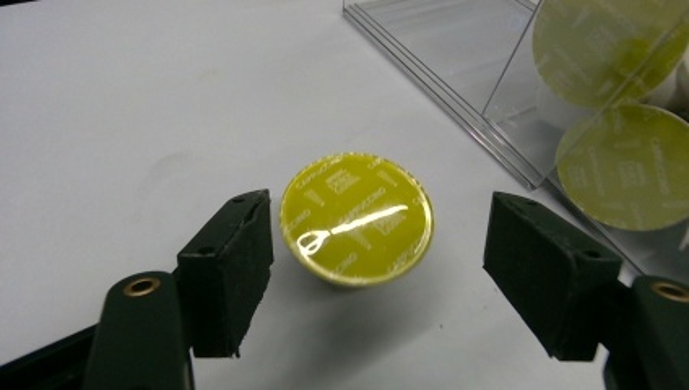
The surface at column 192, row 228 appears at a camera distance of 19.8 centimetres.
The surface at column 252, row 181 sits 22.1 centimetres from the camera.
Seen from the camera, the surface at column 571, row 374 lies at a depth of 17.9 centimetres.
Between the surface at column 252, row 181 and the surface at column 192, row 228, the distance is 4.6 centimetres.
